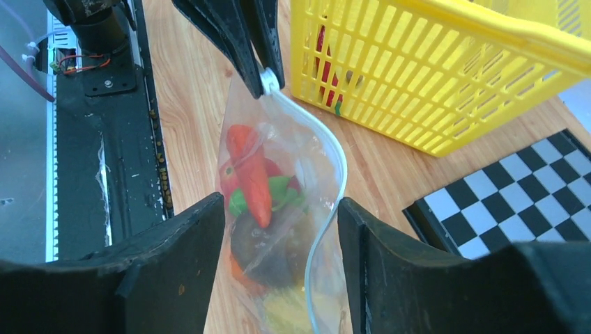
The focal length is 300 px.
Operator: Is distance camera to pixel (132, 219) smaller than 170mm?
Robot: No.
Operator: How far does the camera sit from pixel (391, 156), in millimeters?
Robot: Approximately 449mm.
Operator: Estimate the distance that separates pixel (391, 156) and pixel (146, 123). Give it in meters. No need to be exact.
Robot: Approximately 0.36m.
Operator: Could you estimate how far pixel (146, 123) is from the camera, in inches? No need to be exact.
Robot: Approximately 17in.
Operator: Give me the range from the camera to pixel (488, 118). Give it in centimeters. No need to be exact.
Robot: Approximately 34cm.
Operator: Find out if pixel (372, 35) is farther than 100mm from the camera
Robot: Yes.
